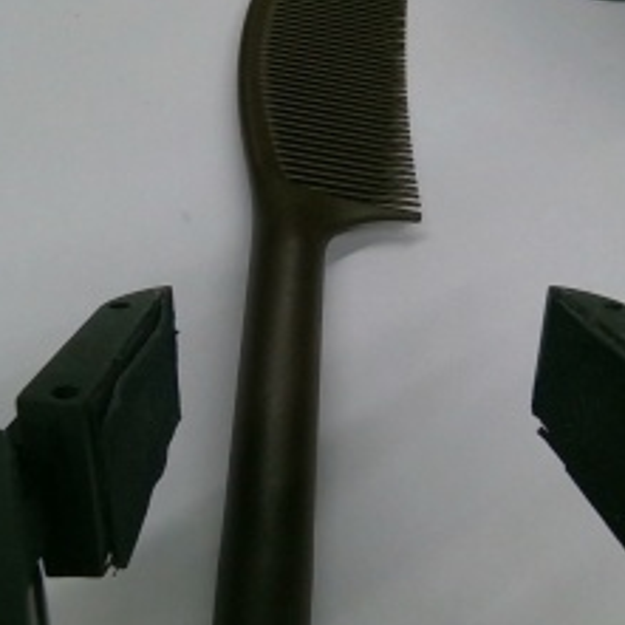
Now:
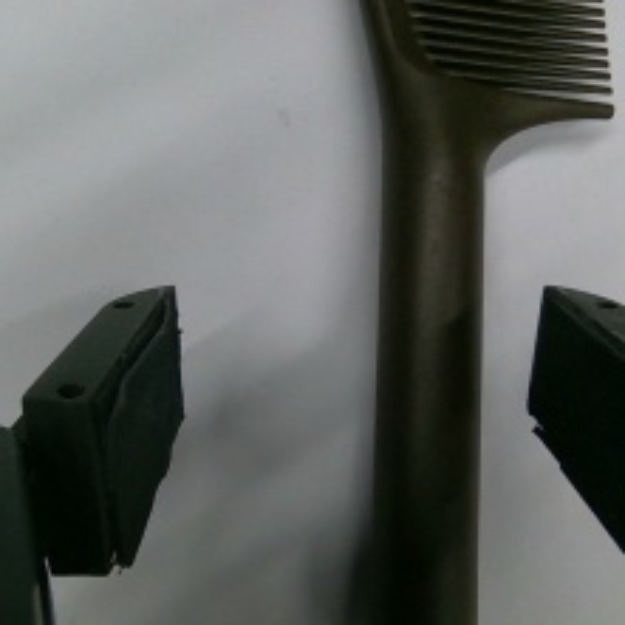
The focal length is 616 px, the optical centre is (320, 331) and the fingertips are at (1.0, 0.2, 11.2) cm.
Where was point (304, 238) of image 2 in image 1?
[193, 301]
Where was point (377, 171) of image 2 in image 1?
[253, 258]
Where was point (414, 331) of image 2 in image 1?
[267, 363]
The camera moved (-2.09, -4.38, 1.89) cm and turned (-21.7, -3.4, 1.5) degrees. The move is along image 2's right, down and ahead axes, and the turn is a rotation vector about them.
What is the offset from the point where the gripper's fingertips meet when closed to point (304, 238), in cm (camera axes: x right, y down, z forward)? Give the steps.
In image 1: (193, 301)
Lens distortion: small
Without the rotation = (193, 301) rotated by (21.7, 3.4, -1.5) degrees = (217, 56)
Parallax in y = 56 − 238 = -182 px
Pixels from centre = 56 − 331 = -275 px
Depth = (focal length × move down − pixels from centre × move ahead) ÷ parallax = (616 × (-4.38) − (-275) × 1.89) ÷ (-182) = (-2698.08 − (-519.75)) ÷ (-182) = -2178.33 ÷ (-182) = 12.0 cm
Right of the camera = (x − centre x) × depth ÷ focal length = (304 − 320) × 12.0 ÷ 616 = -0.3 cm
Down from the camera = (y − centre y) × depth ÷ focal length = (238 − 331) × 12.0 ÷ 616 = -1.8 cm
Offset = (right, down, depth) − fingertips = (-0.3, -1.8, 12.0) − (1.0, 0.2, 11.2) = (-1.3, -2.0, 0.8) cm
Would the fingertips close on that exact spot? maybe
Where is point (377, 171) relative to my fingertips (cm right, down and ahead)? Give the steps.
In image 1: (253, 258)
Lens distortion: small
Without the rotation = (253, 258) rotated by (21.7, 3.4, -1.5) degrees = (279, 0)
Parallax in y = 0 − 171 = -171 px
Pixels from centre = 0 − 331 = -331 px
Depth = (focal length × move down − pixels from centre × move ahead) ÷ parallax = (616 × (-4.38) − (-331) × 1.89) ÷ (-171) = (-2698.08 − (-625.59)) ÷ (-171) = -2072.49 ÷ (-171) = 12.1 cm
Right of the camera = (x − centre x) × depth ÷ focal length = (377 − 320) × 12.1 ÷ 616 = 1.1 cm
Down from the camera = (y − centre y) × depth ÷ focal length = (171 − 331) × 12.1 ÷ 616 = -3.1 cm
Offset = (right, down, depth) − fingertips = (1.1, -3.1, 12.1) − (1.0, 0.2, 11.2) = (0.1, -3.3, 0.9) cm
Would the fingertips close on that exact spot? no
